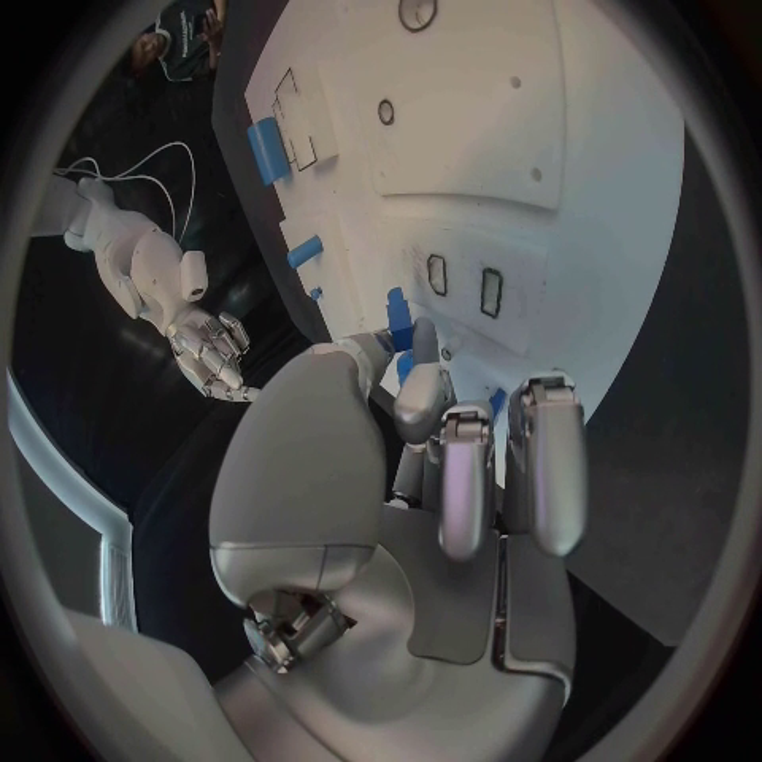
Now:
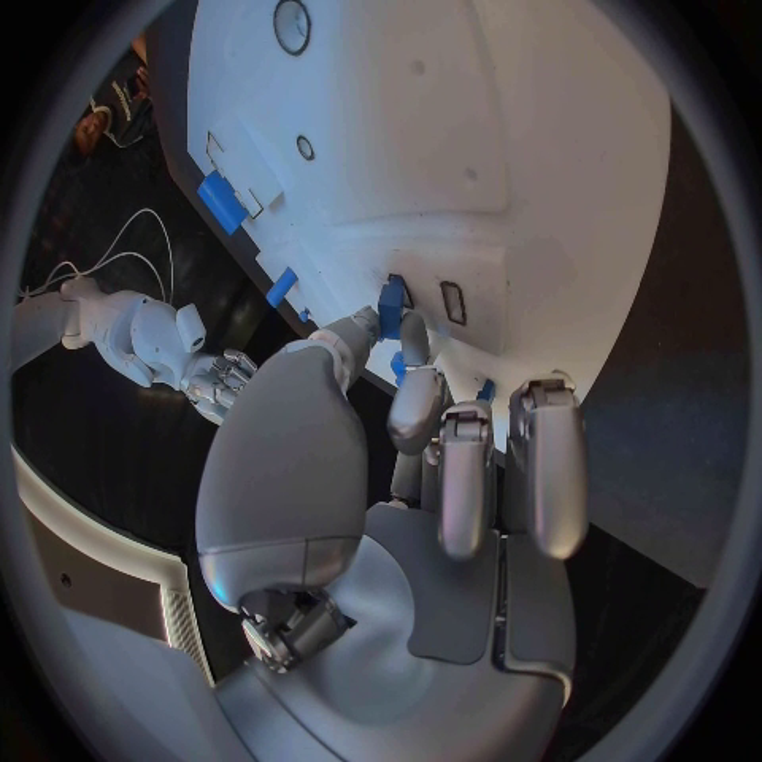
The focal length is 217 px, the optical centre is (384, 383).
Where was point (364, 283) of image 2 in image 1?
[399, 263]
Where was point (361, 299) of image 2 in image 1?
[386, 283]
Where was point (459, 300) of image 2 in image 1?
[497, 290]
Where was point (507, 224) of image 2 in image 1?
[554, 226]
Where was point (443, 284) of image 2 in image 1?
[486, 271]
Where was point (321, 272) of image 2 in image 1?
[349, 248]
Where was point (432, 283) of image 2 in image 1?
[475, 269]
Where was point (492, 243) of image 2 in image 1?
[538, 241]
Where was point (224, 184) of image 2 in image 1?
[275, 133]
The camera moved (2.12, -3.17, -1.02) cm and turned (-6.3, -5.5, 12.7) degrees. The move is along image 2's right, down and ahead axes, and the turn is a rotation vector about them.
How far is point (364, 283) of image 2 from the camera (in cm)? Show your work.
Same point in image 1: (399, 263)
Lens distortion: too large to triangulate
Depth ≈ 16.1 cm
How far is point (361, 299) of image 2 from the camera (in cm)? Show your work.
Same point in image 1: (386, 283)
Lens distortion: too large to triangulate
Depth ≈ 18.4 cm
